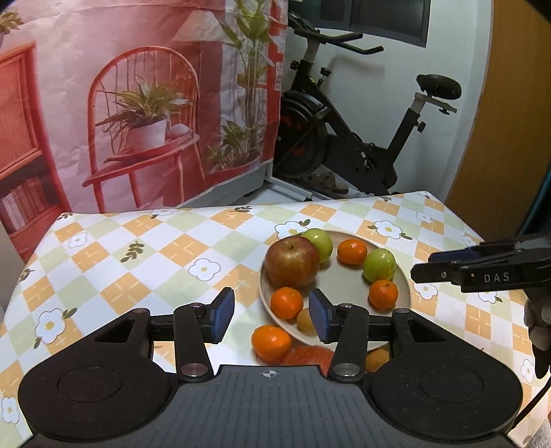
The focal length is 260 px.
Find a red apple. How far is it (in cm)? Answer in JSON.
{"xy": [291, 262], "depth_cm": 28.6}
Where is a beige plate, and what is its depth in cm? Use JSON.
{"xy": [343, 283], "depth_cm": 33.0}
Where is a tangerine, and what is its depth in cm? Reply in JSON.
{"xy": [270, 343], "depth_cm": 23.3}
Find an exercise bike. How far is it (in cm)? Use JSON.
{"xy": [305, 145], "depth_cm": 131.2}
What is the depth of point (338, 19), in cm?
114.6
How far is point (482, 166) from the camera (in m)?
0.617
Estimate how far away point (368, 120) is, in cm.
129.1
